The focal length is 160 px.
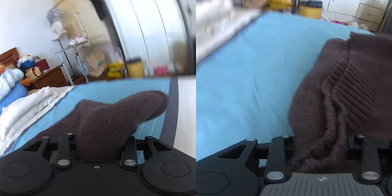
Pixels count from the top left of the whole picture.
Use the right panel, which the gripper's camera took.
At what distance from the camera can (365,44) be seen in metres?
0.239

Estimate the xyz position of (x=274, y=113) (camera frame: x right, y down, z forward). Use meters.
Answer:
(-0.029, 0.022, 0.236)

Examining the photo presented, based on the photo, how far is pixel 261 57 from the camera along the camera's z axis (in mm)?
327

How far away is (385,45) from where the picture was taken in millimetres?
226

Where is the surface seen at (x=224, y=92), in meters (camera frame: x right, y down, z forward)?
(-0.115, -0.008, 0.255)

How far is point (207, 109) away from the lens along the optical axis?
230 mm

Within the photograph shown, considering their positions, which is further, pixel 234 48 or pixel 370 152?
pixel 234 48

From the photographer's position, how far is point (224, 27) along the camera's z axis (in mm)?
401

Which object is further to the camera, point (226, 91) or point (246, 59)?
point (246, 59)

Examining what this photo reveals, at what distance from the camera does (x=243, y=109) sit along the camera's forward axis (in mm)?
236

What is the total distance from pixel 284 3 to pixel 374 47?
1606 millimetres

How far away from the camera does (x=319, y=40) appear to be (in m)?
0.405

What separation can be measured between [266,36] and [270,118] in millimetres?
244

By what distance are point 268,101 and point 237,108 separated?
4.9 cm

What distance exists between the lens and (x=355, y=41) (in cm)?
24.2

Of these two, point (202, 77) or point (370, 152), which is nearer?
point (370, 152)

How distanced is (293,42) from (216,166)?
355 mm
